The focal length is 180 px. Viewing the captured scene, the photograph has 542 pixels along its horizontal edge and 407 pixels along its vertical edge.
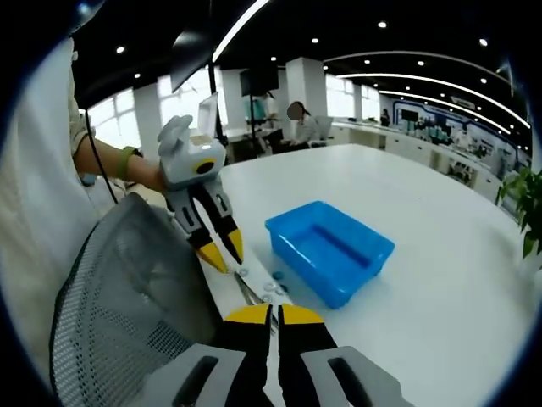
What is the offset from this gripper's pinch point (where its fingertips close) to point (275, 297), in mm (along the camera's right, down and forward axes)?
(-1, 44, 96)

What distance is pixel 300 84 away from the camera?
3.16 metres

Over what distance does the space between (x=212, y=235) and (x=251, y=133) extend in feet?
6.67

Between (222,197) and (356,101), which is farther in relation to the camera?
(356,101)

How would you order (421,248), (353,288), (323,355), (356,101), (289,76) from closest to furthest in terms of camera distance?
(323,355), (353,288), (421,248), (289,76), (356,101)

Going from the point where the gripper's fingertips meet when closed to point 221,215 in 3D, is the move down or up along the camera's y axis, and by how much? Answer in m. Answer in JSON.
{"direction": "up", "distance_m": 0.064}

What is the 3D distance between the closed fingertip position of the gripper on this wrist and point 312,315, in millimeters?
42

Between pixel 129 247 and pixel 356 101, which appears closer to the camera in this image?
pixel 129 247

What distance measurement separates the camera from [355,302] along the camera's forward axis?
0.20m

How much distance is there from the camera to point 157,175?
0.20m

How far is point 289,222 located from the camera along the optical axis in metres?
0.30

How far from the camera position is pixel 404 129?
11.980 ft

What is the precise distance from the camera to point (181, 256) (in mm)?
277

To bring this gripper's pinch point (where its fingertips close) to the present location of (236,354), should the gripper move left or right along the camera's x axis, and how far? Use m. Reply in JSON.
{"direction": "left", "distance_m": 0.018}

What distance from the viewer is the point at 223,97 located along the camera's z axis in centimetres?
343.1

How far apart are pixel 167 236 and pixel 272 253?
183 mm

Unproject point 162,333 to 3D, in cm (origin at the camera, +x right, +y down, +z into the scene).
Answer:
(-13.4, 14.0, 15.1)

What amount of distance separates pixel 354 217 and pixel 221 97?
4.38 meters

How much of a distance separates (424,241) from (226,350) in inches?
15.60

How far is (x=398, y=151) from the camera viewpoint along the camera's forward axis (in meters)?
2.03

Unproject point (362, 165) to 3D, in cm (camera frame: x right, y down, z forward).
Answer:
(38.1, -22.0, 67.1)

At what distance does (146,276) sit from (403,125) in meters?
5.86

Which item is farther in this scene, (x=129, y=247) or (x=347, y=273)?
(x=347, y=273)

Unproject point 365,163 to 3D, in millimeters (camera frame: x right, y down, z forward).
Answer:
(417, -245, 708)

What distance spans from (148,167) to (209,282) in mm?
193

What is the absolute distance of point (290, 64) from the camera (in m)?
3.06

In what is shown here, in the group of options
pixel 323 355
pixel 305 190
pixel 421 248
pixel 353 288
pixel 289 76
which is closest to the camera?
pixel 323 355
